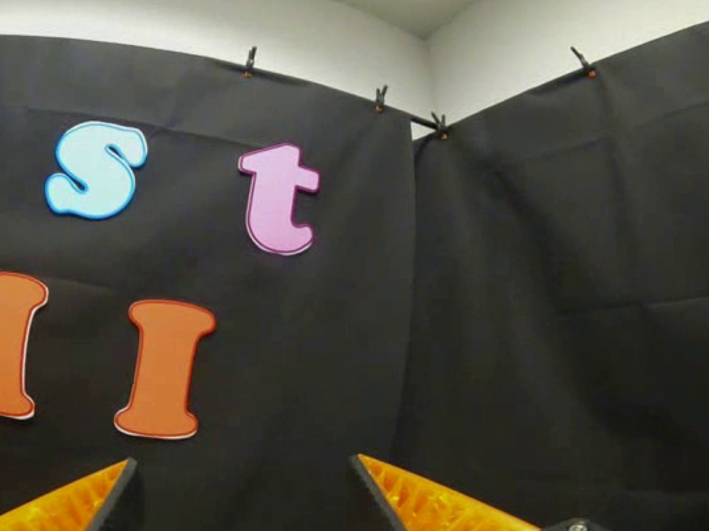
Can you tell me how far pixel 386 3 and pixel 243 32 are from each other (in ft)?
2.065

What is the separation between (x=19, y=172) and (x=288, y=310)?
0.463 meters

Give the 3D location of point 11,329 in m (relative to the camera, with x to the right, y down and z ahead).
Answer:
(-0.434, 0.094, 0.404)

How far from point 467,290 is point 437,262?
90mm

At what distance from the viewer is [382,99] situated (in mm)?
795

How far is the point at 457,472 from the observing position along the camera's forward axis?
2.036ft

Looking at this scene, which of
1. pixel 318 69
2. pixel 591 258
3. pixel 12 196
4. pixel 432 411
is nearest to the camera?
pixel 12 196

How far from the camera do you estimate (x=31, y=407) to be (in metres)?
0.406

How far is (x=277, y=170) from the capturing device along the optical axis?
0.631 m

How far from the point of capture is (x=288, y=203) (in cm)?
63.0

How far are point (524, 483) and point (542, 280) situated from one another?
1.163 feet

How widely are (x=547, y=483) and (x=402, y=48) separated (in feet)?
5.501

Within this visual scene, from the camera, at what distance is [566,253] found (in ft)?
1.986

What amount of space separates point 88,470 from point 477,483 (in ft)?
1.971

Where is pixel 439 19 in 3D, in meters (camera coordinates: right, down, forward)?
(0.425, -1.119, 1.438)

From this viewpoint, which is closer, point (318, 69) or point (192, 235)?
point (192, 235)

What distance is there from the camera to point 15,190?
432mm

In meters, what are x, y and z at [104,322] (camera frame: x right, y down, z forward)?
(-0.323, 0.086, 0.475)

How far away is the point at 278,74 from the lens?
692mm

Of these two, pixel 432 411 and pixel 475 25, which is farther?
pixel 475 25

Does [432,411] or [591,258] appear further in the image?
[432,411]

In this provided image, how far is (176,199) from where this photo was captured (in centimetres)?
54.4

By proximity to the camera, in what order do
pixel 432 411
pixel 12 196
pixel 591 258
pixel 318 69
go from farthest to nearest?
pixel 318 69, pixel 432 411, pixel 591 258, pixel 12 196
